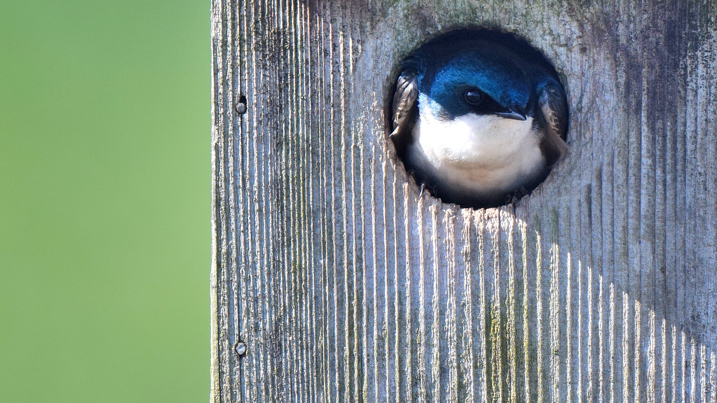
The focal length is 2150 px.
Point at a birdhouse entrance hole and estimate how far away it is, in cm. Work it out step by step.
Position in the image: (478, 117)
Opposite edges: (407, 55), (546, 177)
Size in pixels = √((546 - 407)² + (177 - 55)²) = 185 px
Physical size ≈ 4.0 cm
Distance = focal length · physical size / size in pixels = 2150 · 4.0 / 185 = 46.5 cm
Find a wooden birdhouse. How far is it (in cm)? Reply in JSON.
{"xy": [509, 339], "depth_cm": 46.2}
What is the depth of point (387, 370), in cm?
46.2
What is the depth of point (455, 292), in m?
0.463
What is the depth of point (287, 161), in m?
0.463
